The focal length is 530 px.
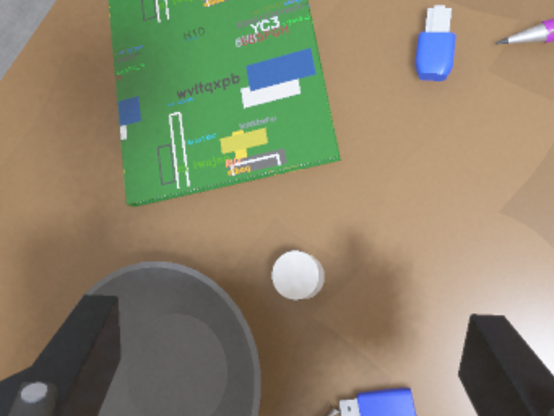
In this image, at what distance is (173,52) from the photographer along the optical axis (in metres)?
0.307

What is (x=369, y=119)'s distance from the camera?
28.2cm

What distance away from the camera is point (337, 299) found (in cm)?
27.2

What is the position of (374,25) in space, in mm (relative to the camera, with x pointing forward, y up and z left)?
(289, 102, -54)

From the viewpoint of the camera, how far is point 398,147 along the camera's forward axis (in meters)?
0.276

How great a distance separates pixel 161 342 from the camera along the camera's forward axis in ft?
0.942

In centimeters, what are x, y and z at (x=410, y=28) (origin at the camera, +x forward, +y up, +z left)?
(28.4, 9.8, -7.2)

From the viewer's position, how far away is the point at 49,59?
13.45 inches

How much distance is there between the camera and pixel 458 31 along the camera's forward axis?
0.908 feet

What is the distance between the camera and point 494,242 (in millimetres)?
257
